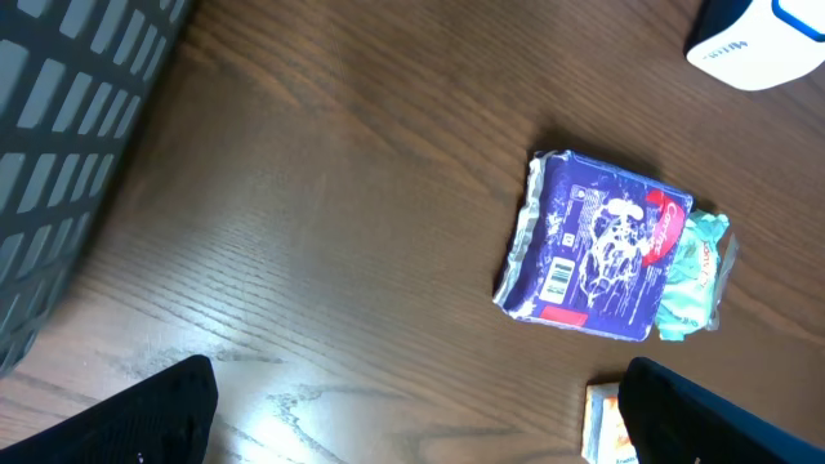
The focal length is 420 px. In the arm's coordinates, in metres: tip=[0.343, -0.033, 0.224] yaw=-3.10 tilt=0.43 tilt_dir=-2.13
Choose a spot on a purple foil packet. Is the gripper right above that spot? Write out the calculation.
Purple foil packet: at (600, 226)
Going straight down, the gripper lands at: (336, 245)
Error right in the image ~ 0.183 m
Error up in the image ~ 0.019 m
Image right, in the arm's axes = (cos(yaw), sin(yaw)) = (cos(-3.10), sin(-3.10)) = (-0.999, -0.042)
Image up, in the arm's axes = (-sin(yaw), cos(yaw)) = (0.042, -0.999)
Move = error right * image right + error up * image up = 0.183 * (-0.999, -0.042) + 0.019 * (0.042, -0.999) = (-0.182, -0.027) m
New position = tip + move = (0.343, -0.033) + (-0.182, -0.027) = (0.161, -0.060) m
Length of the move = sqrt((-0.182)**2 + (-0.027)**2) = 0.184 m
Lined up (within 0.02 m)? 0.184 >= 0.02, so no
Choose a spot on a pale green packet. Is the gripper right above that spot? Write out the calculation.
Pale green packet: at (698, 279)
Going straight down, the gripper lands at: (336, 245)
Error right in the image ~ 0.294 m
Error up in the image ~ -0.028 m
Image right, in the arm's axes = (cos(yaw), sin(yaw)) = (cos(-3.10), sin(-3.10)) = (-0.999, -0.042)
Image up, in the arm's axes = (-sin(yaw), cos(yaw)) = (0.042, -0.999)
Move = error right * image right + error up * image up = 0.294 * (-0.999, -0.042) + (-0.028) * (0.042, -0.999) = (-0.295, 0.016) m
New position = tip + move = (0.343, -0.033) + (-0.295, 0.016) = (0.048, -0.017) m
Length of the move = sqrt((-0.295)**2 + 0.016**2) = 0.295 m
Lined up (within 0.02 m)? 0.295 >= 0.02, so no
